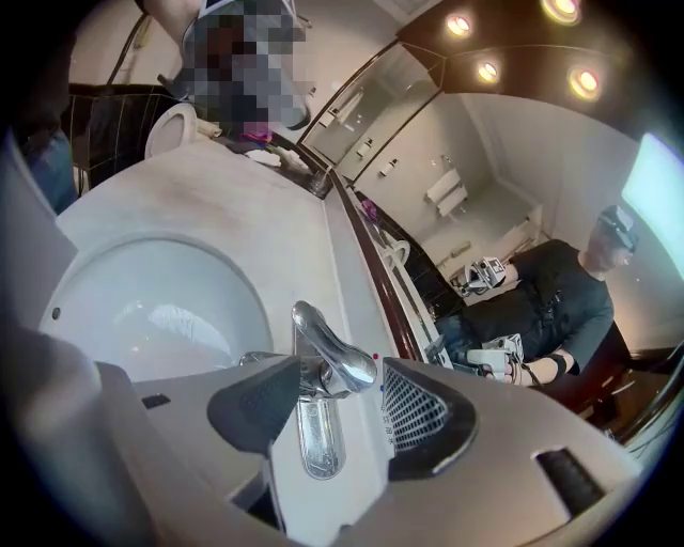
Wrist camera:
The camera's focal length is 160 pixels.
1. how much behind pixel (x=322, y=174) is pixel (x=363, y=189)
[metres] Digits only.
0.56
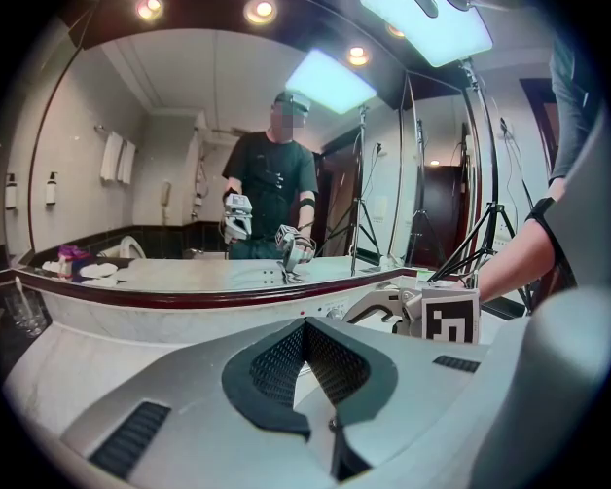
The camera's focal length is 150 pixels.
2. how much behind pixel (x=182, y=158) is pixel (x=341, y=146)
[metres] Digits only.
0.55
